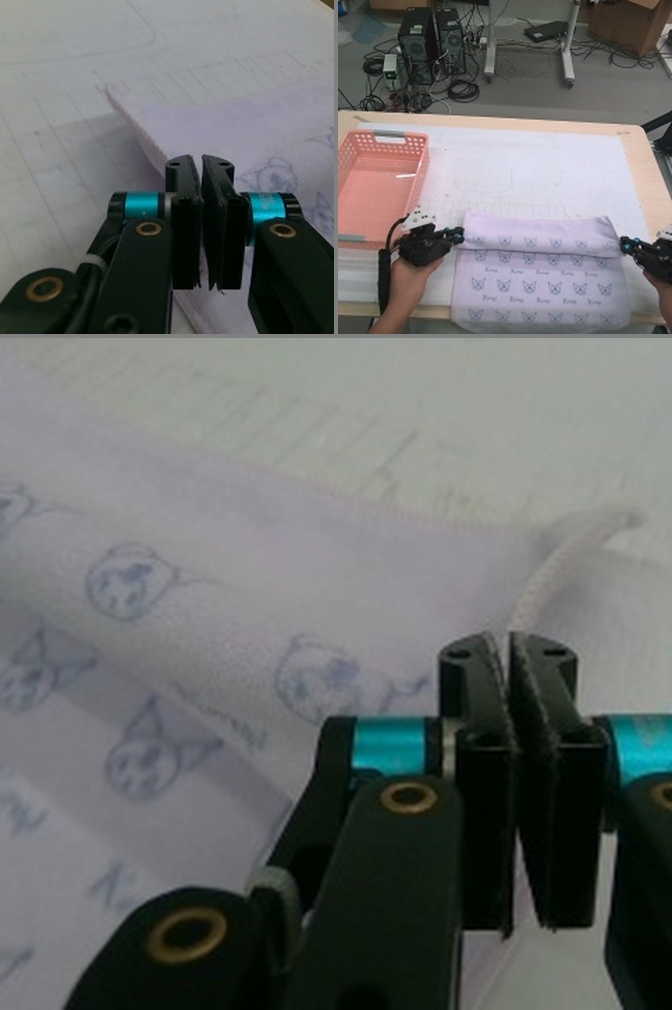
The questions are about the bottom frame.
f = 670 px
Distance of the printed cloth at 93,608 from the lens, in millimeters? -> Around 180 millimeters.
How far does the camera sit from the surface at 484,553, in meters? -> I'd say 0.186 meters.
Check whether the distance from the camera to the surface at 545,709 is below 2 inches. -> no
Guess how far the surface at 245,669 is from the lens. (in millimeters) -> Maybe 154 millimeters.
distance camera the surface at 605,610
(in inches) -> About 6.7 inches from the camera.
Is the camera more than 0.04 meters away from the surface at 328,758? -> yes
